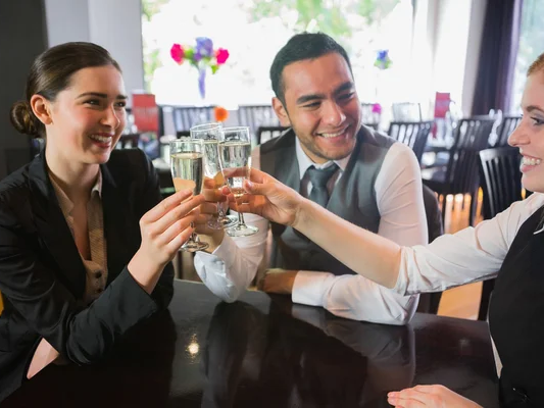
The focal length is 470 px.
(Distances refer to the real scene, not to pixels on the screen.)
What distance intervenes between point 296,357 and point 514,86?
6336mm

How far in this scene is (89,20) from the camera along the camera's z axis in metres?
4.30

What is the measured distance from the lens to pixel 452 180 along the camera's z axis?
11.6 feet

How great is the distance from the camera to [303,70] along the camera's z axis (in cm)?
122

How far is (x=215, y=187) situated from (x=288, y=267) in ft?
1.54

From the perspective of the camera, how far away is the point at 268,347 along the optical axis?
0.95 meters

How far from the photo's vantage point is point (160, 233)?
0.86 m

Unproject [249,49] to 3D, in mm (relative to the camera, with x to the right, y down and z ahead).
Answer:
(-251, -1734, 5327)

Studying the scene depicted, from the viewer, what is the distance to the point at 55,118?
1.15 metres

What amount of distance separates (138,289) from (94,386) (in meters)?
0.18

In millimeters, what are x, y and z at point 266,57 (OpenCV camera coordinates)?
(-57, -1669, 5409)

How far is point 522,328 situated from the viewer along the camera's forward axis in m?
0.79

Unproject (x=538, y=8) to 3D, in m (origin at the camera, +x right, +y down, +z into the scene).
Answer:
(3.27, -2.40, 5.74)

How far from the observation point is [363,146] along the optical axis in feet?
4.22

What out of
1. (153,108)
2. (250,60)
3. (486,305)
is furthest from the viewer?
(250,60)

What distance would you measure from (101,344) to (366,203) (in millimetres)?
748

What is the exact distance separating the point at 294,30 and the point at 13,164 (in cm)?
341

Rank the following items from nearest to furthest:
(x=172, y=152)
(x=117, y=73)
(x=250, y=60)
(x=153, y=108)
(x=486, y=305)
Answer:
(x=172, y=152) < (x=117, y=73) < (x=486, y=305) < (x=153, y=108) < (x=250, y=60)

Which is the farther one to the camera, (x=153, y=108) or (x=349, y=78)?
(x=153, y=108)

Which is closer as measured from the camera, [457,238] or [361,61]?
[457,238]

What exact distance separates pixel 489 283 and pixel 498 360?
1224 mm

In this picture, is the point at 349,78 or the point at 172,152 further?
the point at 349,78

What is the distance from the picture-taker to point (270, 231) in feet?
4.64
